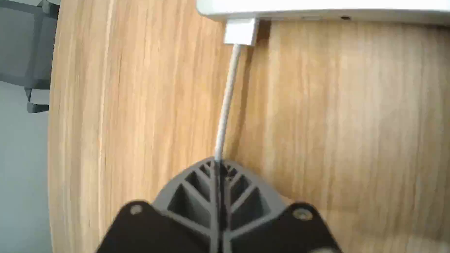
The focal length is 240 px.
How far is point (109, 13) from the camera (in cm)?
24.9
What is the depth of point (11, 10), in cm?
111.0
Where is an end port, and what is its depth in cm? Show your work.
Location: (241, 19)
Opposite edges: (241, 19), (241, 45)
Size in the image = 45 - 19 = 26 px
Physical size: about 1.2 cm
Distance = focal length * physical size / size in the image = 240 * 1.2 / 26 = 11.1 cm
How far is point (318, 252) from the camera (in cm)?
5.7
